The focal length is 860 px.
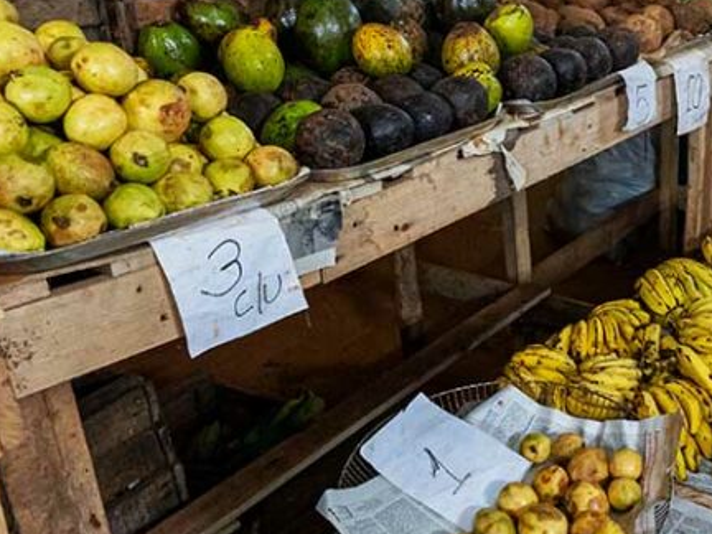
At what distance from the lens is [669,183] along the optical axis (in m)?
3.81

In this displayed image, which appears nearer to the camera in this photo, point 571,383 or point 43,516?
point 43,516

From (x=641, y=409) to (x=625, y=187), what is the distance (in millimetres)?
2338

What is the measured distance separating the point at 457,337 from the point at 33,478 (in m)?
1.69

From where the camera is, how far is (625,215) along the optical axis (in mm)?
3747

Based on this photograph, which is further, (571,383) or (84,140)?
(571,383)

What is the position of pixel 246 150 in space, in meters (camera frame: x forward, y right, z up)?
(1.76, -0.22, 0.24)

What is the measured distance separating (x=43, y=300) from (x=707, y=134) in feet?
8.75

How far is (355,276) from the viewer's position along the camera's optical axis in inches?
192

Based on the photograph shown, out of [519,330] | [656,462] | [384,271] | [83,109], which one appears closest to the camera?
[83,109]

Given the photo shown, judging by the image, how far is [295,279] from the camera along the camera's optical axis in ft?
5.27

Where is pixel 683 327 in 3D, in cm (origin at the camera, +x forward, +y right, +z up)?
(261, 101, -18)

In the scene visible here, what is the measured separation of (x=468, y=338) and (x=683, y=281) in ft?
2.47

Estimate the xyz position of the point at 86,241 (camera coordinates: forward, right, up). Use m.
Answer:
(1.43, -0.44, 0.04)

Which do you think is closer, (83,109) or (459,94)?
(83,109)

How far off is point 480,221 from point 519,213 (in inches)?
86.4

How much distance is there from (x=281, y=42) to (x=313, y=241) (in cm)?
87

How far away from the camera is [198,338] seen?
1510 millimetres

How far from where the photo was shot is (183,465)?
2594mm

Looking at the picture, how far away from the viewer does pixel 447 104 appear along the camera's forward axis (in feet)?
6.56

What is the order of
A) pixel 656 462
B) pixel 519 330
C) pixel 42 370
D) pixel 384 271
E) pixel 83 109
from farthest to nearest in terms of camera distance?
pixel 384 271
pixel 519 330
pixel 656 462
pixel 83 109
pixel 42 370

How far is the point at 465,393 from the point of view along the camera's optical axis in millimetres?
2541

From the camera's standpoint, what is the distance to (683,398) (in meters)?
2.29
